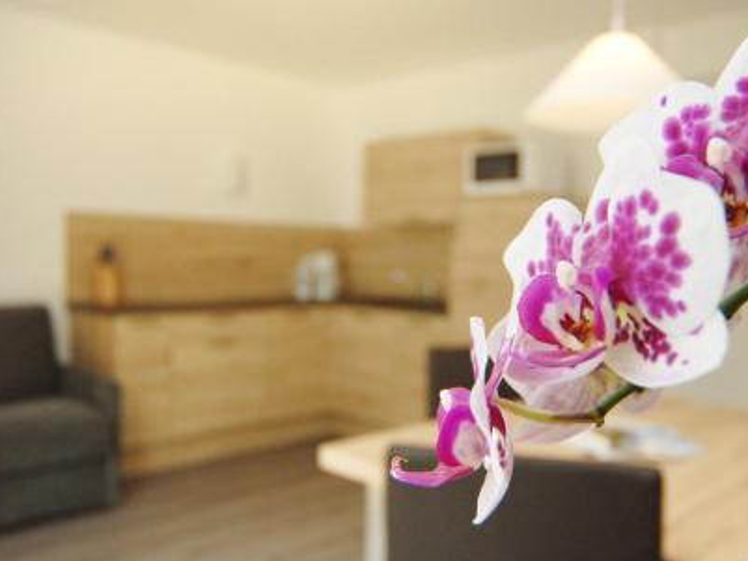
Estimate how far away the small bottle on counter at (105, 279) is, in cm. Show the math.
Endpoints: (107, 243), (107, 307)
Actual span ≈ 39.0 cm
Apparent span = 307 - 243 = 64 px
Focal length ≈ 710 px
Distance = focal length * actual span / apparent span = 710 * 39.0 / 64 = 432.7 cm
